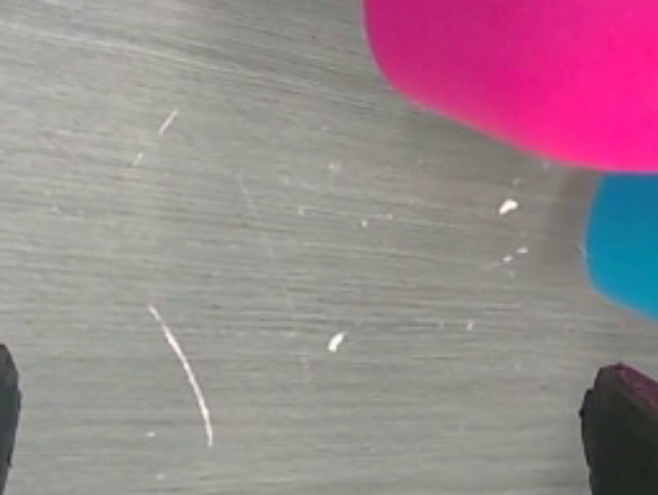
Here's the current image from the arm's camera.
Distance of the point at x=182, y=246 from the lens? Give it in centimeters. Around 39.4 cm
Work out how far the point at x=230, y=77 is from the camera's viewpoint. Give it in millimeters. Around 377 mm
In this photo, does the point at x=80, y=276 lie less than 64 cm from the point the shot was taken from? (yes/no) Yes
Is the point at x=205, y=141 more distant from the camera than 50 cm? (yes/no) No
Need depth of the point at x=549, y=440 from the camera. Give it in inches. Around 22.4 in
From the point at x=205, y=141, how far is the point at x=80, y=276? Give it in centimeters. Around 6.9 cm
